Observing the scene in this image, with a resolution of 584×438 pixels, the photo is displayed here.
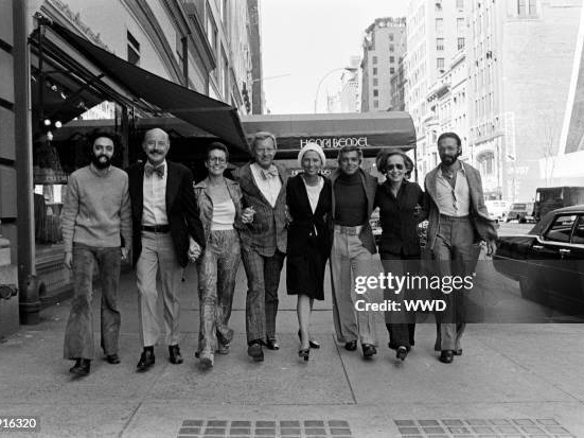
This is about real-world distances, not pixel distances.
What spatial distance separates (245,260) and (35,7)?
154 inches

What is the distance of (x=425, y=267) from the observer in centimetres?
543

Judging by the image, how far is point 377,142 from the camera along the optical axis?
41.2 ft

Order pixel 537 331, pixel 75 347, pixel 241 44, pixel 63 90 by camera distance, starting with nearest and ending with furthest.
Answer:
pixel 75 347 → pixel 537 331 → pixel 63 90 → pixel 241 44

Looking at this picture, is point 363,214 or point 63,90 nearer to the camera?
point 363,214

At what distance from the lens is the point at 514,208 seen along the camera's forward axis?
46163 mm

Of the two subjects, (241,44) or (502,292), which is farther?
(241,44)

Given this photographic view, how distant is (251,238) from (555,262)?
4.50 m

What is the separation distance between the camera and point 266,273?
211 inches

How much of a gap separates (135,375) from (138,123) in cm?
822

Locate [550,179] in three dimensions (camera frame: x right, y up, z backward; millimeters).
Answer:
(31082, 4714, -68755)

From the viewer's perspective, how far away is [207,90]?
82.9 ft

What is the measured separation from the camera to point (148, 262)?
489 cm

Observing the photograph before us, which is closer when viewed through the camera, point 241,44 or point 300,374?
point 300,374

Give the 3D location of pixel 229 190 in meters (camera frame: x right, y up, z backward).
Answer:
(-0.57, 0.26, -5.16)

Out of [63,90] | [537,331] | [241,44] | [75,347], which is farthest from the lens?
[241,44]

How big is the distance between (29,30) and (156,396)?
4.63 meters

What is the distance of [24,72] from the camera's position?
254 inches

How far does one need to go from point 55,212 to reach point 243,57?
5487 centimetres

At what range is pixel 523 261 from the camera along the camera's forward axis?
8.34 meters

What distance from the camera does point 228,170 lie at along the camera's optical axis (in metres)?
13.7

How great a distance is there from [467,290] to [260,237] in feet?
6.81

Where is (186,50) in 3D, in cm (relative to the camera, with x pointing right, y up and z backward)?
(-367, 583, -1962)
